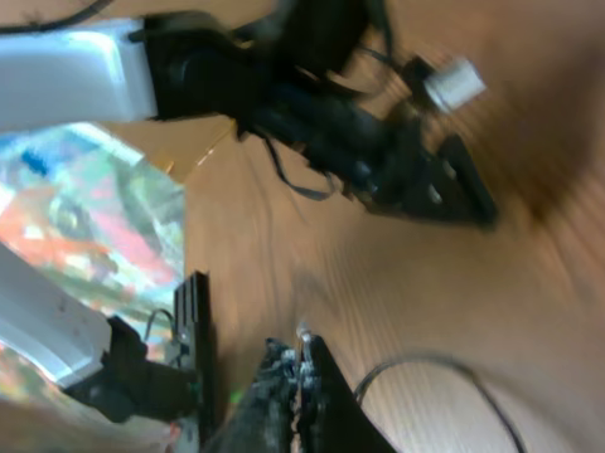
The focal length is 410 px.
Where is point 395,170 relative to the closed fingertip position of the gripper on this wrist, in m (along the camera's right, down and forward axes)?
(0.067, -0.073, 0.189)

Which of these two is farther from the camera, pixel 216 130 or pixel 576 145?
pixel 216 130

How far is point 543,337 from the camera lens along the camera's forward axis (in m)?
0.287

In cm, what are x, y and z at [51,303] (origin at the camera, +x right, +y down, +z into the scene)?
(-23.1, 7.1, 36.5)

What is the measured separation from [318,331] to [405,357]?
108 mm

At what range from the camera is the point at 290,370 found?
0.081m

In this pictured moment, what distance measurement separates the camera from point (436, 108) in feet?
1.029

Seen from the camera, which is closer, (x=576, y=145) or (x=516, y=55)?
(x=576, y=145)

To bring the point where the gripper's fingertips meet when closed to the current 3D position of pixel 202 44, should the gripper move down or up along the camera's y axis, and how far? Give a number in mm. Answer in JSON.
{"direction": "up", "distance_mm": 145}

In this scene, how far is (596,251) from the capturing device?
289mm

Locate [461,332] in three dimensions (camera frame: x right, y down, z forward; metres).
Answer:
(0.126, 0.084, 0.328)

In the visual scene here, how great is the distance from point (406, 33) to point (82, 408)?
61.4 centimetres

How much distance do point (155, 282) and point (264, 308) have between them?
28.50 inches

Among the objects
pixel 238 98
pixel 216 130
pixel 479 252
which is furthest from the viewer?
pixel 216 130

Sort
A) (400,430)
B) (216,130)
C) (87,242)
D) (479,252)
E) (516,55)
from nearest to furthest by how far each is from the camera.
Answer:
(400,430) → (479,252) → (516,55) → (216,130) → (87,242)

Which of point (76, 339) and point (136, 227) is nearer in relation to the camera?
point (76, 339)

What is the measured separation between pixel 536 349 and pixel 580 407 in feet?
0.137

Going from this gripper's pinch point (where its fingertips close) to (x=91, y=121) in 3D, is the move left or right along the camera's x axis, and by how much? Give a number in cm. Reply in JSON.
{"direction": "left", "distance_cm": 12.8}

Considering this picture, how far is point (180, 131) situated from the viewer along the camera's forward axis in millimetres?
880

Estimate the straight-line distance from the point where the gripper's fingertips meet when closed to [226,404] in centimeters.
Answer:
43.4

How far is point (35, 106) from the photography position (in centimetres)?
23.4

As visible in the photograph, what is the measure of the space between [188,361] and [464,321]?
352 millimetres

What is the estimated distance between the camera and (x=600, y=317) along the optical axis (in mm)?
270

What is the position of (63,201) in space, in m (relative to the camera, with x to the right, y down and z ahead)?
(-0.556, -0.057, 0.928)

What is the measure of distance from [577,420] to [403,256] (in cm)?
18.8

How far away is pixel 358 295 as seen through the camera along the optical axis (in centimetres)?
42.0

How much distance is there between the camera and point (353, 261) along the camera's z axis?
17.59 inches
